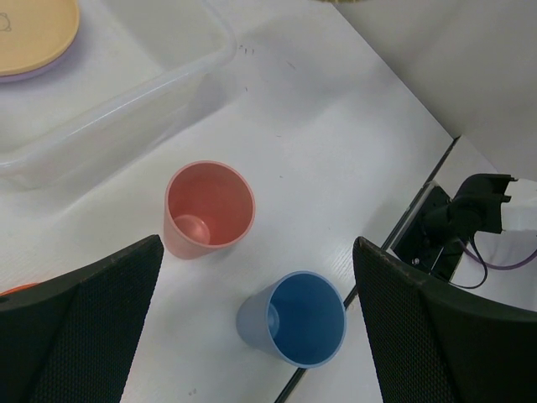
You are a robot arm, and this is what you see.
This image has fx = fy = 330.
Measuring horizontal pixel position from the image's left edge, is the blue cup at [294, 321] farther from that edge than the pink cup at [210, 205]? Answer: Yes
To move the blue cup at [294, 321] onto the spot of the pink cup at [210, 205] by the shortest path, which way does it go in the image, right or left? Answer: Left
